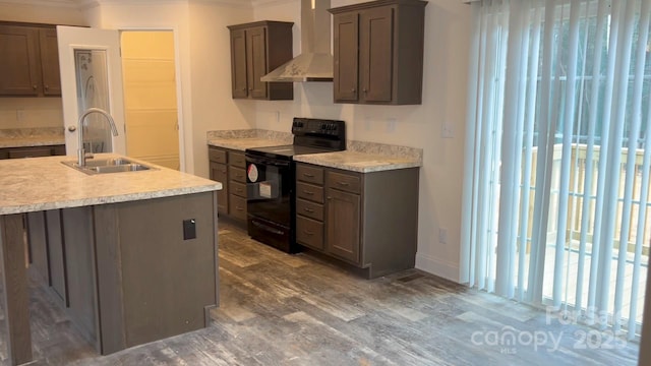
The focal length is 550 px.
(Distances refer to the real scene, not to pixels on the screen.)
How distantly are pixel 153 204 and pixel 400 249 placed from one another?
213cm

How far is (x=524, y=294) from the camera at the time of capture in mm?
3797

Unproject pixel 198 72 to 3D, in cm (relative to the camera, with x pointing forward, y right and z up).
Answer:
(611, -140, 122)

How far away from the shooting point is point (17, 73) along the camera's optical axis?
600 centimetres

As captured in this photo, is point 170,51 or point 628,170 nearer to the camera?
point 628,170

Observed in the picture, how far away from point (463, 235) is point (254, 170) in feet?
6.96

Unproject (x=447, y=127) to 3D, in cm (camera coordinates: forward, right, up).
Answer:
(422, 93, 42)

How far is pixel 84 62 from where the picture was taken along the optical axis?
583 centimetres

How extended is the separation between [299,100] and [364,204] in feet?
6.52

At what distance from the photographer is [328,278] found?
14.3ft

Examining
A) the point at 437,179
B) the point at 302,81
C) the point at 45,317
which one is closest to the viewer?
the point at 45,317

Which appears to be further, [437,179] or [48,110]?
[48,110]

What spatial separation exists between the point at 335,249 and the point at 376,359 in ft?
5.03

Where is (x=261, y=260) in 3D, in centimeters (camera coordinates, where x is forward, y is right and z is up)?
(479, -55, -67)

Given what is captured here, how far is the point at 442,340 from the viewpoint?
3.26m

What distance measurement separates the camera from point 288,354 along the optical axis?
309 cm

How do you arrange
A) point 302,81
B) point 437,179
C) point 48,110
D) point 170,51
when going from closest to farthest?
point 437,179, point 302,81, point 48,110, point 170,51

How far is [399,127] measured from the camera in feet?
15.2

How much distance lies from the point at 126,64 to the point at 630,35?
6.42 meters

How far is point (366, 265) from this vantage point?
14.0ft

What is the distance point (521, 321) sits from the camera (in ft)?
11.5

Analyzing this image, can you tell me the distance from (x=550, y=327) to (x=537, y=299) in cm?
29

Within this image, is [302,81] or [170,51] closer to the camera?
[302,81]
